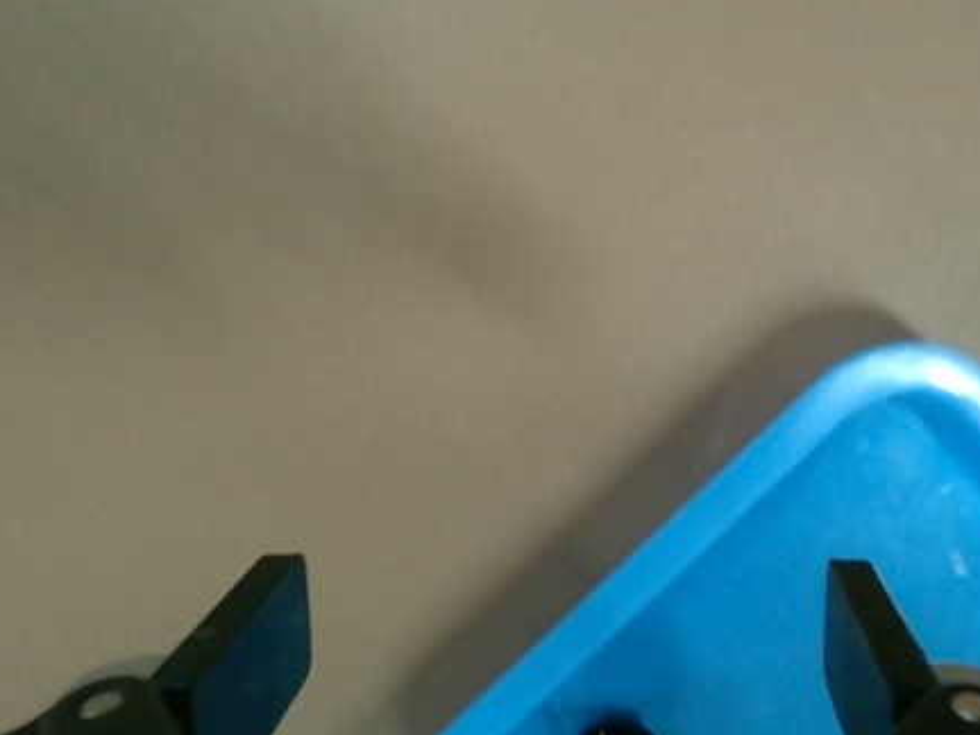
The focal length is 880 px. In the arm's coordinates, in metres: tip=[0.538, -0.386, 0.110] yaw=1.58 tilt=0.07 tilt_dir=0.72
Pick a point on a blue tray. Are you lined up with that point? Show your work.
Blue tray: at (956, 493)
Spot straight below the gripper: (572, 418)
Gap right in the image ≈ 0.125 m
Gap up in the image ≈ -0.028 m
Image right, in the arm's axes = (cos(yaw), sin(yaw)) = (cos(1.58), sin(1.58)) = (-0.009, 1.000)
Image up, in the arm's axes = (-sin(yaw), cos(yaw)) = (-1.000, -0.009)
Move = gap right × image right + gap up × image up = 0.125 × (-0.009, 1.000) + (-0.028) × (-1.000, -0.009) = (0.027, 0.125) m
Target = tip + move = (0.538, -0.386) + (0.027, 0.125) = (0.565, -0.261) m
Distance to move = √(0.027² + 0.125²) = 0.128 m
Lined up (within 0.02 m)? 0.128 ≥ 0.02, so no
